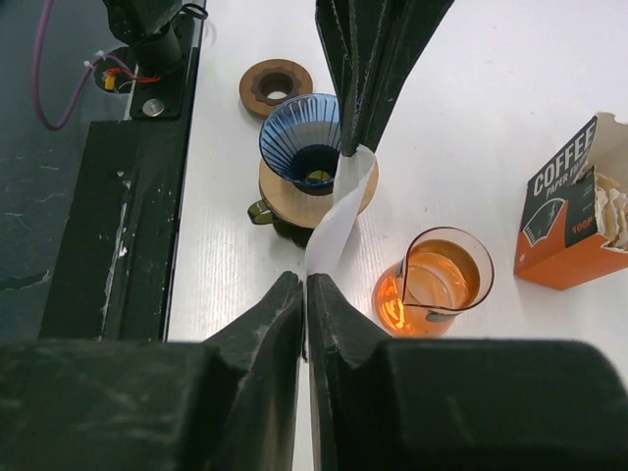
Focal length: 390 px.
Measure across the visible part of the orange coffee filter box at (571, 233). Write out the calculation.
Physical size ≈ 15.7 cm
Endpoints: (571, 138), (571, 287)
Apparent size = 287 − 138 = 149 px
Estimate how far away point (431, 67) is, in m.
0.560
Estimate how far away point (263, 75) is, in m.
0.522
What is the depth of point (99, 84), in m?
0.550
